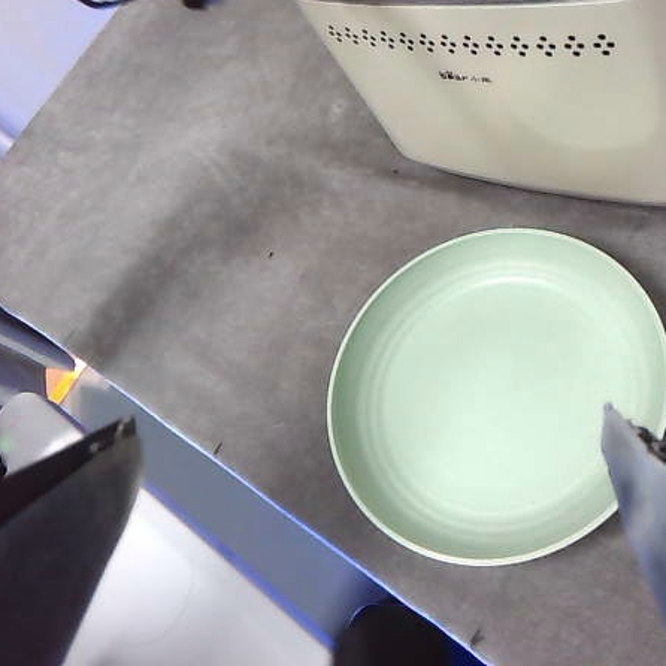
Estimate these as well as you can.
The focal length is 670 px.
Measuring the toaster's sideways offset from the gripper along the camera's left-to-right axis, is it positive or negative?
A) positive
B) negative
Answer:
A) positive
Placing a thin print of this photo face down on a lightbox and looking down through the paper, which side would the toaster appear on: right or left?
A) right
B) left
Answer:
B) left
